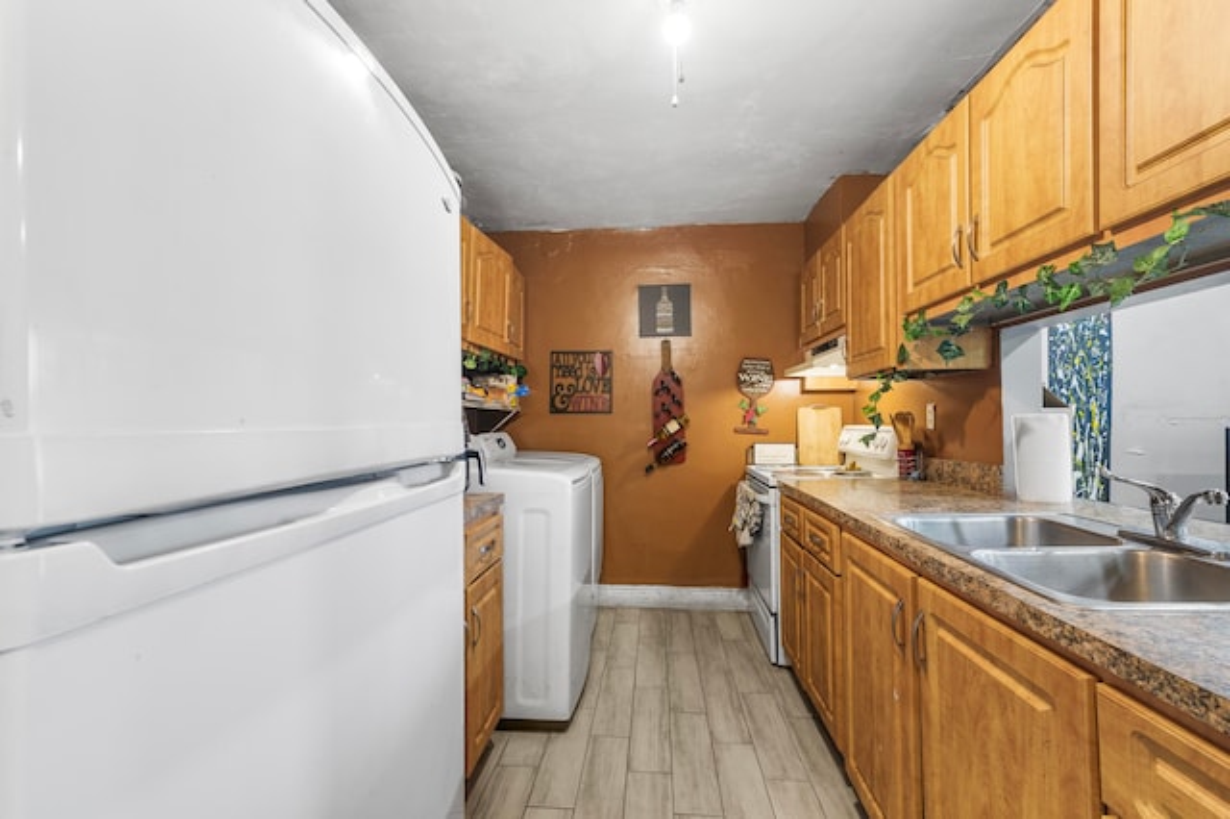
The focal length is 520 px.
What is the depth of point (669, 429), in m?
3.322
